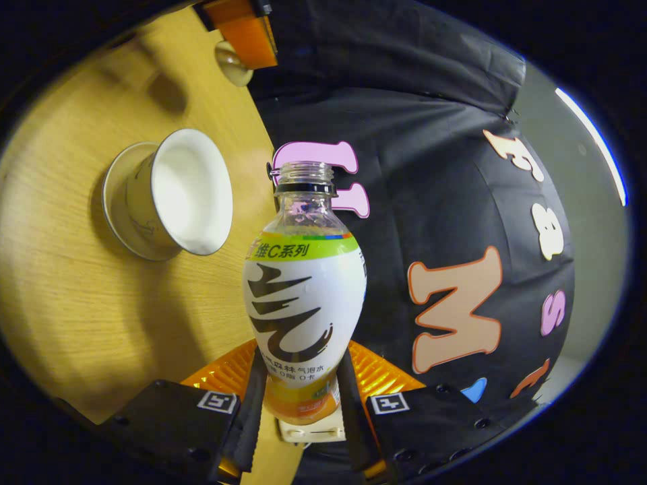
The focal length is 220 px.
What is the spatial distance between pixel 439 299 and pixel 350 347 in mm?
502

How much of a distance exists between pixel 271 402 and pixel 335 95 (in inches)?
35.61

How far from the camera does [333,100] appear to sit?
616 millimetres

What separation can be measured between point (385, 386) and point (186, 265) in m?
0.245

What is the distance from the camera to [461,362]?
44.3cm

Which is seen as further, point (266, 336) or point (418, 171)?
point (418, 171)

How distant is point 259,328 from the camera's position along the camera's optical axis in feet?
0.271

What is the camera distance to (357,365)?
96 millimetres

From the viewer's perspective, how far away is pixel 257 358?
0.312ft

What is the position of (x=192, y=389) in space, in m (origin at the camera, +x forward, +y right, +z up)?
(0.054, -0.052, -0.068)

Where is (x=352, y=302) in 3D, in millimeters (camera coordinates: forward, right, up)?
(83, 12, -28)

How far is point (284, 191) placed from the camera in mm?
88

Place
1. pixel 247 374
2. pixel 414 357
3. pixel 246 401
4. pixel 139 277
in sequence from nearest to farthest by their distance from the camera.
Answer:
pixel 246 401 → pixel 247 374 → pixel 139 277 → pixel 414 357

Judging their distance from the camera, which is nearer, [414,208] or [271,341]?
[271,341]

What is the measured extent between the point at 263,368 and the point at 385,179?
2.141 feet

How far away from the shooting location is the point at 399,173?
2.047 ft

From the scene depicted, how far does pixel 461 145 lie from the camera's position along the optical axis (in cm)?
60.9

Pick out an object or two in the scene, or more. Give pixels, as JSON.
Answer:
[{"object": "teacup", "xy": [178, 195]}, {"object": "water bottle", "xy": [304, 296]}, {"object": "lid", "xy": [232, 64]}]
